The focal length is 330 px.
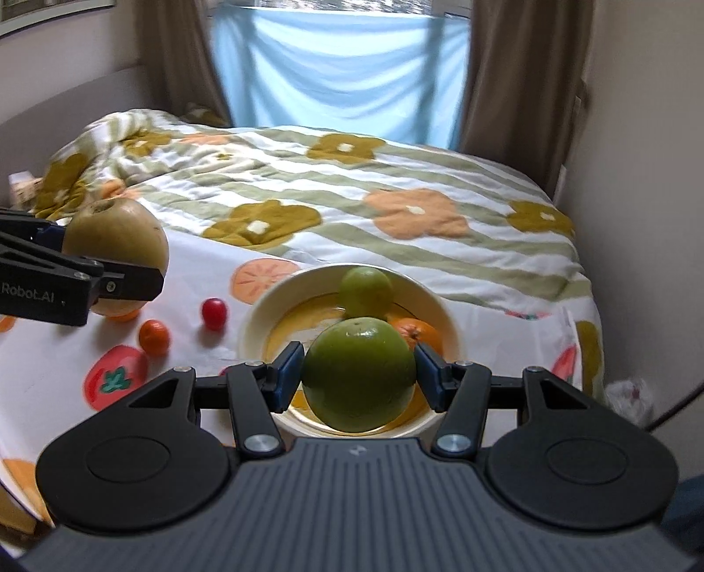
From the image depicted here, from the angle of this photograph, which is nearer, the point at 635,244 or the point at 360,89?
the point at 635,244

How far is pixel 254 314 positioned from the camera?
0.292 m

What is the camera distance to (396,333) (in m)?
0.128

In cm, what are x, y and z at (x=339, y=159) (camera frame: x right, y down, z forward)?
(-5.8, -39.6, 110.6)

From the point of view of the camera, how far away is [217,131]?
4.185ft

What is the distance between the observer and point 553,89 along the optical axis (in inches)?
40.03

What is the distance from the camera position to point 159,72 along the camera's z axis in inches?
52.43

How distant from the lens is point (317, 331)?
318 millimetres

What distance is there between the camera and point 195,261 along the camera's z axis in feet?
1.292

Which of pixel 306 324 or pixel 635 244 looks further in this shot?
pixel 635 244

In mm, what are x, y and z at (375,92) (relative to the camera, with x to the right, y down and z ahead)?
(94, -858, 1402)

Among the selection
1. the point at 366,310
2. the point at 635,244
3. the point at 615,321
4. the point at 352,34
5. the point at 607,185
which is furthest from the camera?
the point at 352,34

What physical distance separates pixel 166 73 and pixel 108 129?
2.539 ft

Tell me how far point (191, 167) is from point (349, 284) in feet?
3.219

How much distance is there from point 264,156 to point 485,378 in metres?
1.168

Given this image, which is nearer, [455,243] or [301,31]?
[455,243]

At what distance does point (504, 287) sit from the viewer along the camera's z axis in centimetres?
64.6

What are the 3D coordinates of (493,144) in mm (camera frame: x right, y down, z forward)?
(599, -556, 1271)

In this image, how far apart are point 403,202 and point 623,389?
2.509 feet

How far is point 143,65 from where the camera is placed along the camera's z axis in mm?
1257

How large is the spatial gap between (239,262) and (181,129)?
4.124 feet

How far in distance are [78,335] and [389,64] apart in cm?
153.8

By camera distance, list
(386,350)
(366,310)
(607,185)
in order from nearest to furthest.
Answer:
(386,350)
(366,310)
(607,185)
